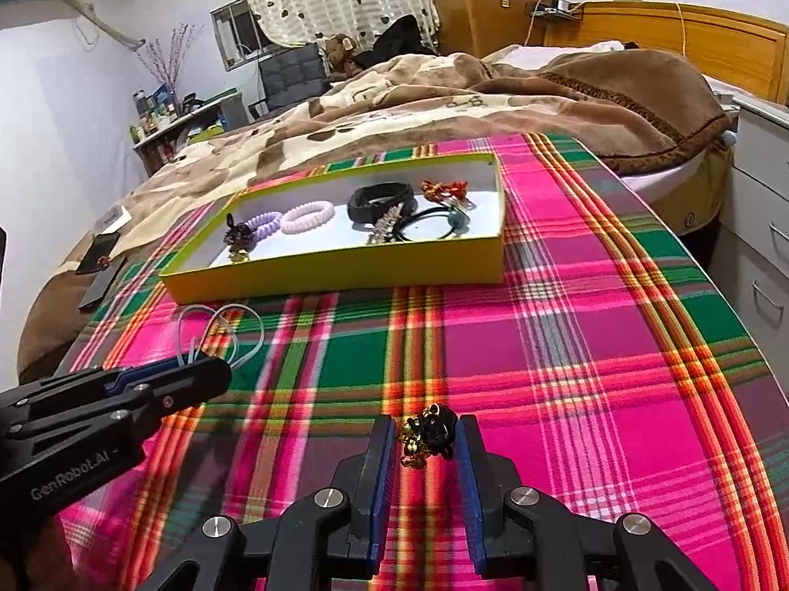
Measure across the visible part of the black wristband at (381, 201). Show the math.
Physical span: about 5.6 cm
Edge pixels: (347, 210), (413, 194)
Span in the image = sqrt((413 - 347)^2 + (210 - 194)^2) = 68 px
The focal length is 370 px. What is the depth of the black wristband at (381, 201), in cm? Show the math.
Distance from the camera = focal length * physical span / span in the image = 370 * 5.6 / 68 = 30.5 cm
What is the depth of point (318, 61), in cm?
190.5
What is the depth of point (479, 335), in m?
0.192
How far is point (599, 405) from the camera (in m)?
0.149
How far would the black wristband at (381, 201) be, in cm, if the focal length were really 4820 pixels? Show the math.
Distance from the camera = focal length * physical span / span in the image = 4820 * 5.6 / 68 = 396.9 cm
